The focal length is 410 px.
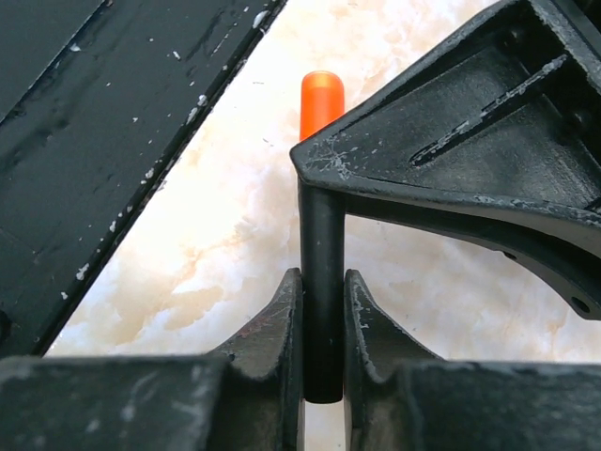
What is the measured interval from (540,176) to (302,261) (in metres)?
0.073

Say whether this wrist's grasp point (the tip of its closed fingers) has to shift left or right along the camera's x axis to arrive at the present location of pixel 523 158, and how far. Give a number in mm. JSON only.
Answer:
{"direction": "right", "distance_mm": 52}

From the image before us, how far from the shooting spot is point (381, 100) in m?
0.119

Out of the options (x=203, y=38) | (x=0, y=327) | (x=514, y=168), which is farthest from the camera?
(x=203, y=38)

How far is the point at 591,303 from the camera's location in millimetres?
134

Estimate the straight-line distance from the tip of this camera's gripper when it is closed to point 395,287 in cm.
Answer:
9.1

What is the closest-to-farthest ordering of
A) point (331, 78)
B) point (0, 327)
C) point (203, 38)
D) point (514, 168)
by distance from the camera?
point (514, 168) < point (331, 78) < point (0, 327) < point (203, 38)

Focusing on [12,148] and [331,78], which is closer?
[331,78]

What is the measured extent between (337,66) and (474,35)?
0.436 ft

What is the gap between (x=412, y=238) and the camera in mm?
233

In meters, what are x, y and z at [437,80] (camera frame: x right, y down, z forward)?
(0.041, -0.043, 0.118)

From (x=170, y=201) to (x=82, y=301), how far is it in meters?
0.058

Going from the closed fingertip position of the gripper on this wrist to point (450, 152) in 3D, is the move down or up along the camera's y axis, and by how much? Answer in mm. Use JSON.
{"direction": "up", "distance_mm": 43}

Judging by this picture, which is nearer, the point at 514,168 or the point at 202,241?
the point at 514,168

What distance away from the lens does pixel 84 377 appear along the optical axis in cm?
3.6

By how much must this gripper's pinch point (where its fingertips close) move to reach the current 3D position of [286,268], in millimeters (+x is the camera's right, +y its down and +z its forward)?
(-17, 1, 64)

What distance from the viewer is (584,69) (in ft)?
0.316

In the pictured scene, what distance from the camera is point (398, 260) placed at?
229 millimetres

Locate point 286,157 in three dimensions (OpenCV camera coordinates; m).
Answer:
(-0.007, -0.037, 0.221)

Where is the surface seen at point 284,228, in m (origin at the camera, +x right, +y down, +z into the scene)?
(-0.008, 0.002, 0.215)

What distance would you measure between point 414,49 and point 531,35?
157 millimetres

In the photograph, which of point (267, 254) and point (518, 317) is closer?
point (267, 254)

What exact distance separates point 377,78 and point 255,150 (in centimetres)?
8.8

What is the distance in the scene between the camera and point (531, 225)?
4.20 inches

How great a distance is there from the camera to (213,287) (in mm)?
203

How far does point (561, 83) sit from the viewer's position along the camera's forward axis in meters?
0.104

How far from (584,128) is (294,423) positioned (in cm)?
10.5
